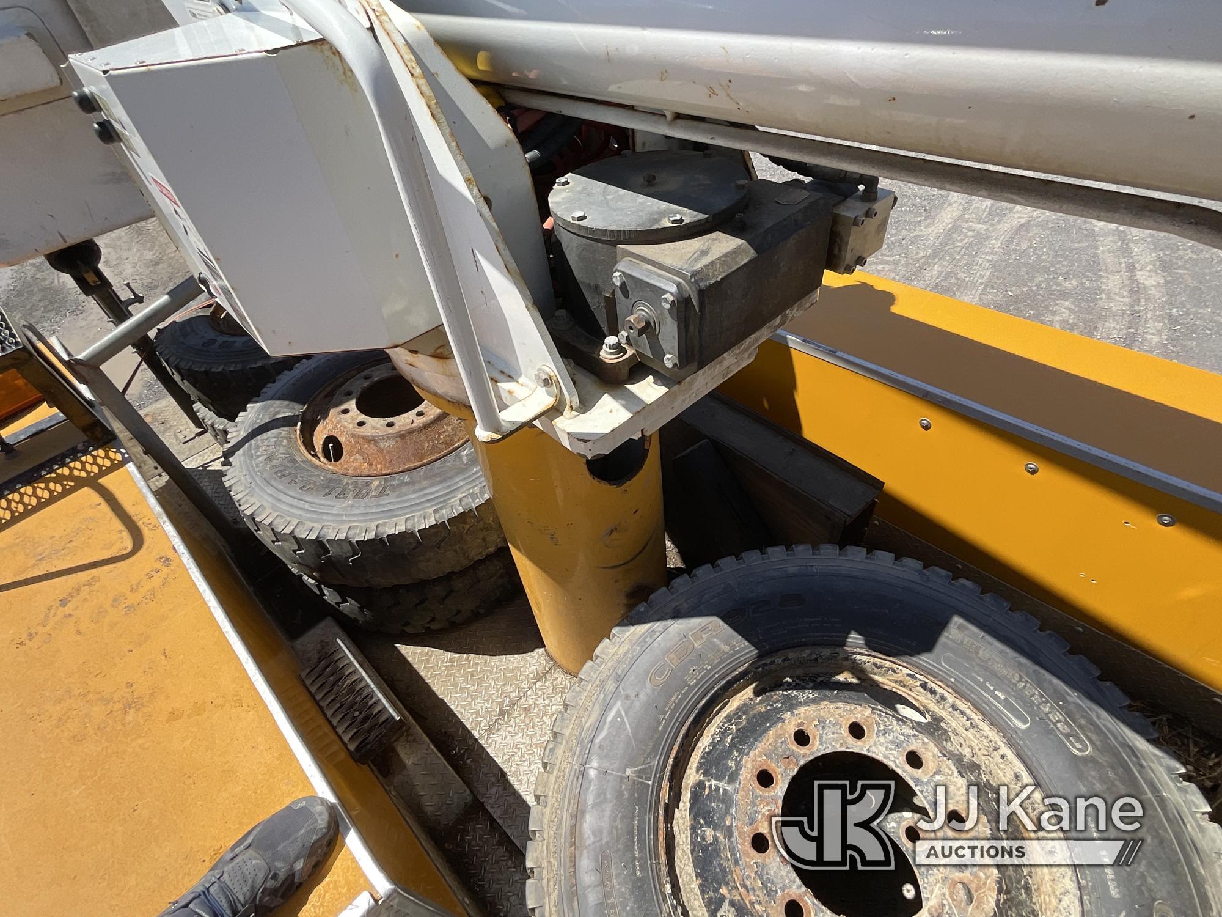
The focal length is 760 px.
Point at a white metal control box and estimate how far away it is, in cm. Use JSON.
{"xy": [269, 178], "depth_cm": 118.0}
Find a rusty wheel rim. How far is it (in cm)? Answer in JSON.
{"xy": [375, 424], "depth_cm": 246.0}
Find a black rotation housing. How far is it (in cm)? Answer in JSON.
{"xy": [684, 253], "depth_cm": 114.5}
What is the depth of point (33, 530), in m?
2.269
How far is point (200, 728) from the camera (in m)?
1.793
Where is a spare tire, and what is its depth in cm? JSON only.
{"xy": [359, 475], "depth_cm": 236.5}
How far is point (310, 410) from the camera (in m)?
2.646
